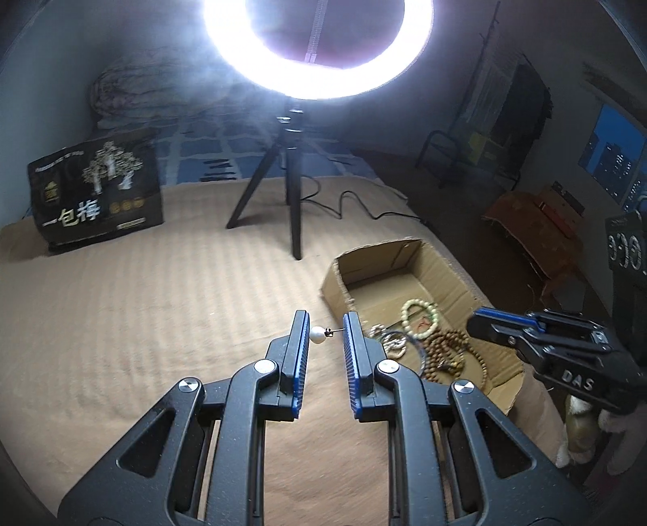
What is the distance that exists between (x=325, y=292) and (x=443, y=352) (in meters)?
0.170

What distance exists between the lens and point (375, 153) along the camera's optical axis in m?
1.796

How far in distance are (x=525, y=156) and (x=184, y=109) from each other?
2.684 m

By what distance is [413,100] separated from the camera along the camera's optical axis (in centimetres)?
151.0

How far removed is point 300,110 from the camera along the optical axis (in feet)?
0.892

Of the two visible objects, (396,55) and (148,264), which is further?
(148,264)

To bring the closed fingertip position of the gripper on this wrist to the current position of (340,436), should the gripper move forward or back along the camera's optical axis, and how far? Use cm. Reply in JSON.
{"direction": "forward", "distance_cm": 6.3}

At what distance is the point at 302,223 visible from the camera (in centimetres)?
41.4

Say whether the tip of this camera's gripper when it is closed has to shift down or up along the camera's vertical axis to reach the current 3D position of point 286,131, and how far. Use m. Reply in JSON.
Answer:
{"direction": "up", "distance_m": 0.188}

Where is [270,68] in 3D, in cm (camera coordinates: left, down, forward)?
(5.9, -20.5, 21.2)

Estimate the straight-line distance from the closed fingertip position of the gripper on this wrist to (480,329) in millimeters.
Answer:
112

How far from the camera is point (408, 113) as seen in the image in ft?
5.223

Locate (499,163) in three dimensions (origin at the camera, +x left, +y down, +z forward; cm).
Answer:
(-167.0, -88.0, 182.4)

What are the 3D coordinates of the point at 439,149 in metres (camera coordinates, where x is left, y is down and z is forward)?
(-0.869, -0.802, 1.613)

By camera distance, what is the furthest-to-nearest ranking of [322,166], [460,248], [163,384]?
[460,248]
[322,166]
[163,384]

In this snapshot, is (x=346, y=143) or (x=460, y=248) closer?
(x=460, y=248)

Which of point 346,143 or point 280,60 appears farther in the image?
point 346,143

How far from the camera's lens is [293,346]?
9.0cm

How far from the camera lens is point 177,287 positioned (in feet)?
0.873

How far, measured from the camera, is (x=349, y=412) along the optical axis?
8.43 inches

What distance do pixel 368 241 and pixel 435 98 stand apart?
67.92 inches

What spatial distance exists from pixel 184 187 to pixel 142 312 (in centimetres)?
26.9

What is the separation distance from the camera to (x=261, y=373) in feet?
0.242

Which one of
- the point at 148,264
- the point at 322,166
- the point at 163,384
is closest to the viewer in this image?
the point at 163,384

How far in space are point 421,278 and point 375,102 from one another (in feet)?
5.213

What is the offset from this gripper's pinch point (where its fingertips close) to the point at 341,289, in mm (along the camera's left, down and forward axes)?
(-17, -1, 118)

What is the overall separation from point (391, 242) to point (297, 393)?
27.6 cm
